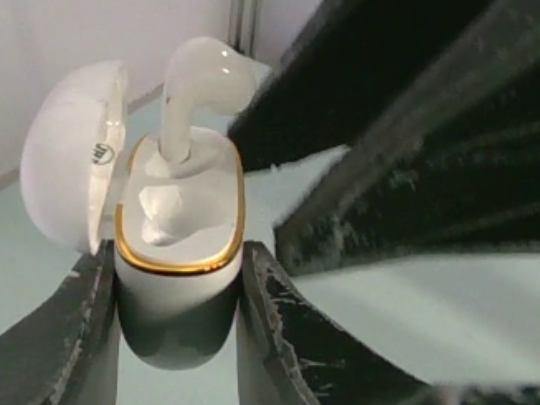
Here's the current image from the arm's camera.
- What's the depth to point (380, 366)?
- Point (380, 366) sits about 8.9cm away.
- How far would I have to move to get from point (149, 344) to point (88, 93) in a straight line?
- They're about 4.8cm apart.
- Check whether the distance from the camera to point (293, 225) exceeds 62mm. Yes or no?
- yes
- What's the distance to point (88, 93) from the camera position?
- Somewhere near 13.2cm.
